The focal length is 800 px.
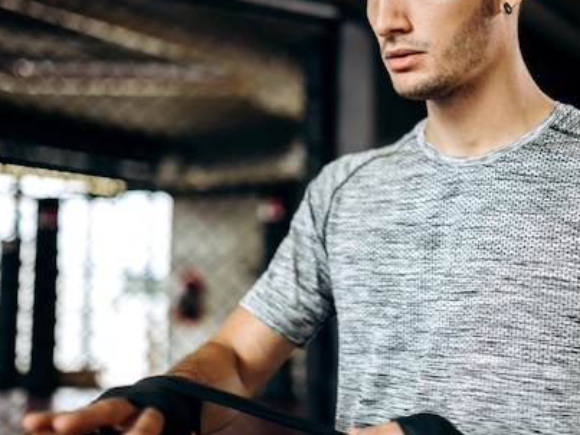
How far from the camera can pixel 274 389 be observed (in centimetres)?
856

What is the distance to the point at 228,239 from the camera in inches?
397

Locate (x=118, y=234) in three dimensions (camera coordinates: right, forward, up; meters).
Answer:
(-1.44, 6.92, -0.14)

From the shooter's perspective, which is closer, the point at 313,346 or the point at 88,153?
the point at 313,346

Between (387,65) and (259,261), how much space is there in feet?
24.7

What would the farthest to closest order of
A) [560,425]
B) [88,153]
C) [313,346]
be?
1. [88,153]
2. [313,346]
3. [560,425]

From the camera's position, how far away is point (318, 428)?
902 mm

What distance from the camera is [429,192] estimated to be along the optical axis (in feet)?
3.84

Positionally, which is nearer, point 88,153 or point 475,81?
point 475,81

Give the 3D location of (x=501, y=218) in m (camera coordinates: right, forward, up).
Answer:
(0.29, 1.08, 0.00)

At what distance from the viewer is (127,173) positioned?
33.4ft

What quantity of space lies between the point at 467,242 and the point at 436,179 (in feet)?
0.42

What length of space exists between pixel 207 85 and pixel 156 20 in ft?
5.57

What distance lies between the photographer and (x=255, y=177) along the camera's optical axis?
31.5 feet

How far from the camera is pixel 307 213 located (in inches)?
52.5

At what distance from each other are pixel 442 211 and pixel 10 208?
227 inches

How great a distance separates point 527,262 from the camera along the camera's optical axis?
1.04 metres

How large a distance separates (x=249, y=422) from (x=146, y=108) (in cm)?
404

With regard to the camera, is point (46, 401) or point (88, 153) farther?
point (88, 153)

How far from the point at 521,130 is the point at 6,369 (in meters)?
8.12

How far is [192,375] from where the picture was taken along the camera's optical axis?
44.2 inches

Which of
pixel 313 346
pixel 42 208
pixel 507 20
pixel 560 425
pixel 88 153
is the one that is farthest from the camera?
pixel 88 153

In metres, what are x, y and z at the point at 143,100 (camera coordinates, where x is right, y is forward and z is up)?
(-1.57, 8.75, 1.26)
